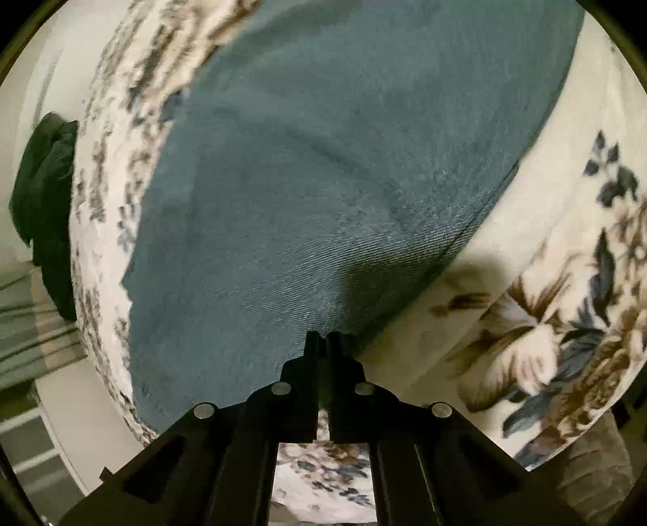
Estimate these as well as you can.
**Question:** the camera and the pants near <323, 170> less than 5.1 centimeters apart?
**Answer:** No

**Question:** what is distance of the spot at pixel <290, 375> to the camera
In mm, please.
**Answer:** I'd estimate 79 millimeters.

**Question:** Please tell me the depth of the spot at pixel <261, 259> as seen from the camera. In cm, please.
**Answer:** 11 centimeters.

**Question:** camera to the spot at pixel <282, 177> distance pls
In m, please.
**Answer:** It's about 0.10 meters away.

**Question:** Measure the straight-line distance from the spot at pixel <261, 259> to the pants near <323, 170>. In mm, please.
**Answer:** I get 49 millimeters.

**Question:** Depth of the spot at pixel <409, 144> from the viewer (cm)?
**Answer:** The camera is 8 centimeters from the spot at pixel <409, 144>.

